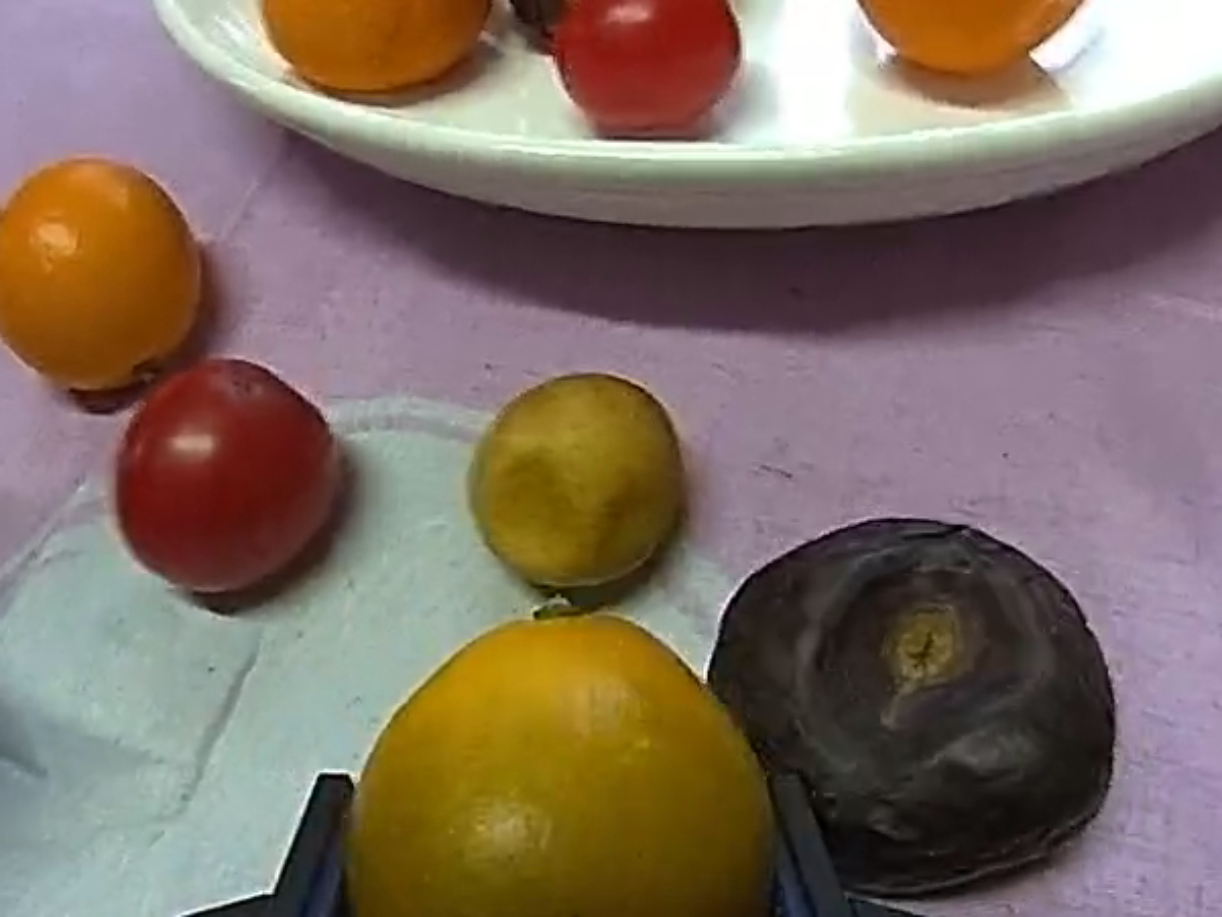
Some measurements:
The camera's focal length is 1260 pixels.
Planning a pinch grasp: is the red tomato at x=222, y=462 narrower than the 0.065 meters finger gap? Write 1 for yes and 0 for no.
1
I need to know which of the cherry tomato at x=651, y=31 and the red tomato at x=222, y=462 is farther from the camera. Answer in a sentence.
Between the cherry tomato at x=651, y=31 and the red tomato at x=222, y=462, the object deeper in the scene is the cherry tomato.
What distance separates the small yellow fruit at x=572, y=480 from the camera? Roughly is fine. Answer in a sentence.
The small yellow fruit at x=572, y=480 lies at roughly 6 inches from the camera.
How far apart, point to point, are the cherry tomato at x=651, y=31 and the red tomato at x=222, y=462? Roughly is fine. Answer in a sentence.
The estimated distance from the red tomato at x=222, y=462 to the cherry tomato at x=651, y=31 is 4 inches.
